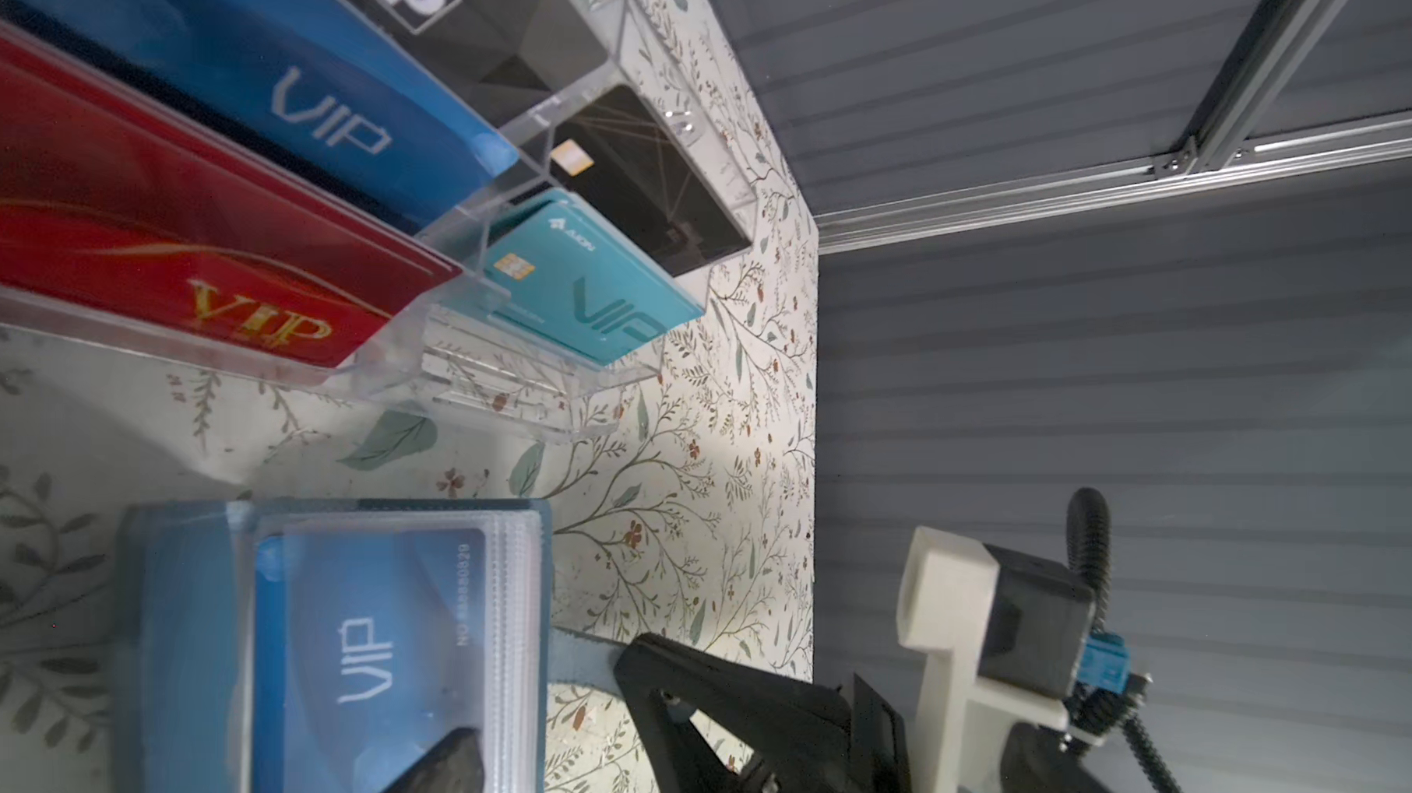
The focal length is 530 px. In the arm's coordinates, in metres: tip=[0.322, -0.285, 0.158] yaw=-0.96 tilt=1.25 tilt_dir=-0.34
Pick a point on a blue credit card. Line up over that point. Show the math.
Blue credit card: pixel (363, 675)
Going straight down, the gripper lands at: (339, 690)
Gap right in the image ≈ 0.004 m
Gap up in the image ≈ 0.002 m
Image right, in the arm's axes = (cos(yaw), sin(yaw)) = (cos(-0.96), sin(-0.96)) = (0.574, -0.819)
Image up, in the arm's axes = (-sin(yaw), cos(yaw)) = (0.819, 0.574)
Move = gap right × image right + gap up × image up = 0.004 × (0.574, -0.819) + 0.002 × (0.819, 0.574) = (0.004, -0.002) m
Target = tip + move = (0.322, -0.285) + (0.004, -0.002) = (0.326, -0.287) m
Length of the move = √(0.004² + (-0.002)²) = 0.004 m
Lined up to begin with (within 0.02 m)? 0.004 < 0.02, so yes
